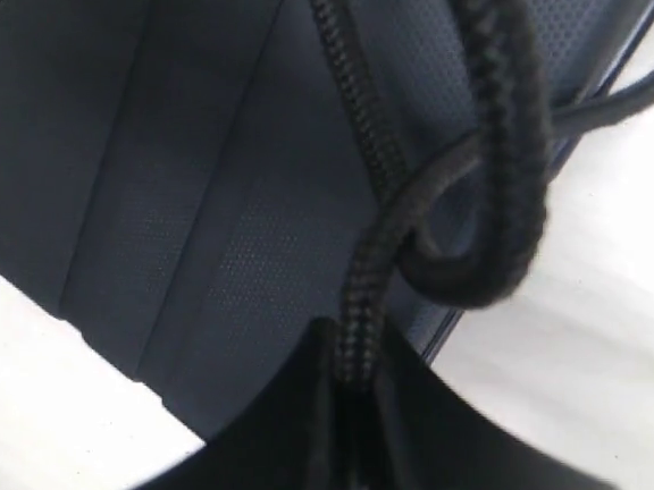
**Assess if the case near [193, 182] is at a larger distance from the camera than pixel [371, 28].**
Yes.

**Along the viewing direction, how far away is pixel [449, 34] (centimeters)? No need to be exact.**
13

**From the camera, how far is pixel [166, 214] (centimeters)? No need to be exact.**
18

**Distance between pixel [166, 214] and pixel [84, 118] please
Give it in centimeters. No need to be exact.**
4

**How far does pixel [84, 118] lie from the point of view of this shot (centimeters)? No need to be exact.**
19

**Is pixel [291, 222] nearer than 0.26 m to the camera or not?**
Yes.

